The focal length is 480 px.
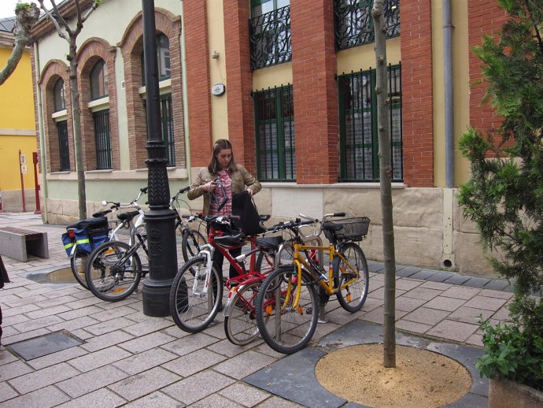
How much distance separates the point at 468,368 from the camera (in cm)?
367

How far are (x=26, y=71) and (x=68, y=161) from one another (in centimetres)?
1130

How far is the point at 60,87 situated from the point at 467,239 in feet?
47.1

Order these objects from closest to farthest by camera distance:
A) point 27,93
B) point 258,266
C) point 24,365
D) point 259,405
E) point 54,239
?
point 259,405 → point 24,365 → point 258,266 → point 54,239 → point 27,93

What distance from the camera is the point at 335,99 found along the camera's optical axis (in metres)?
8.16

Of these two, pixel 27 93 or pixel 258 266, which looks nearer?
pixel 258 266

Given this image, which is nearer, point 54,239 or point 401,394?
point 401,394

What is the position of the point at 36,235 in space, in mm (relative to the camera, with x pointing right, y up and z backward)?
(-4402, -582, -9070)

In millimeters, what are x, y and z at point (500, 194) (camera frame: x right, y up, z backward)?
(1297, 51, -2746)

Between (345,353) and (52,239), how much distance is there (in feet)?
32.4

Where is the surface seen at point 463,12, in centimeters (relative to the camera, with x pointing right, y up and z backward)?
(255, 254, -645)

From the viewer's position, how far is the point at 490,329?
295 cm

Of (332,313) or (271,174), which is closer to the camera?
(332,313)

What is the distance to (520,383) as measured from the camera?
2684 mm

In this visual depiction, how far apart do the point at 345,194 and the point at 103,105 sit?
346 inches

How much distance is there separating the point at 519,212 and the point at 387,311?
1.23 metres

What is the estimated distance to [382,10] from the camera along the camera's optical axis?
3350mm

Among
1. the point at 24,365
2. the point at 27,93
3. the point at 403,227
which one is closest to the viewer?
the point at 24,365

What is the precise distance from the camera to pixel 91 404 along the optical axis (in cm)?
338

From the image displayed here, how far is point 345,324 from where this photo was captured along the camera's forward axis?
4.75 m

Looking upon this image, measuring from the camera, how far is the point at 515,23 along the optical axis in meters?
2.72

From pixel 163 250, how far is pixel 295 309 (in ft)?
5.94

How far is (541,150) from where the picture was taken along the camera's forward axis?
8.41 feet
